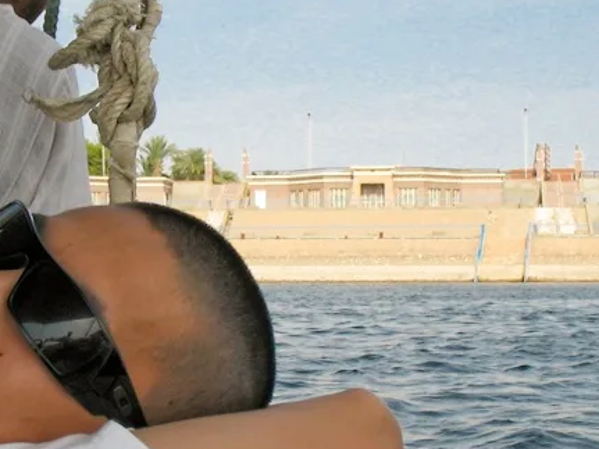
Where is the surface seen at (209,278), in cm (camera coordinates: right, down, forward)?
(-10, 6, 140)

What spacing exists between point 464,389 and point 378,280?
1137 inches

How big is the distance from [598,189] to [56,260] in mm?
48401

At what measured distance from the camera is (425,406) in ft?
28.0

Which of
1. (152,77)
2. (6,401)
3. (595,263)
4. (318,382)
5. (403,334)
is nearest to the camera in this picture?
(6,401)

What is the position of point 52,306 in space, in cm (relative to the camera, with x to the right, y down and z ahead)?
(-26, 9, 131)

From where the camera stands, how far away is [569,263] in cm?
3835

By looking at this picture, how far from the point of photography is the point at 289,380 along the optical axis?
10.6m

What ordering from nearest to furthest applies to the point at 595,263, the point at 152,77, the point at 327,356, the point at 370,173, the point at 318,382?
the point at 152,77 → the point at 318,382 → the point at 327,356 → the point at 595,263 → the point at 370,173

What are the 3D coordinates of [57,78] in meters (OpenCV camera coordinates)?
(-0.39, -0.23, 2.03)

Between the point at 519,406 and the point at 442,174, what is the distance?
145ft

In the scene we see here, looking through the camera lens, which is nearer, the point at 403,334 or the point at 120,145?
the point at 120,145

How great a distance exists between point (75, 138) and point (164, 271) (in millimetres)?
750

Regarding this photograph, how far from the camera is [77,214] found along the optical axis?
144cm

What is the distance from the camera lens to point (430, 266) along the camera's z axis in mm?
38870

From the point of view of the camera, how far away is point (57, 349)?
1.31 meters

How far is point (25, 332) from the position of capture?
131 cm

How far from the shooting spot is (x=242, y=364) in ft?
4.73

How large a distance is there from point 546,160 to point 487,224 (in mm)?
15516

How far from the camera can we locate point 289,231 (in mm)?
41045

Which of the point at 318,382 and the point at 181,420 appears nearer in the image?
the point at 181,420

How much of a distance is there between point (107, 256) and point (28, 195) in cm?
68
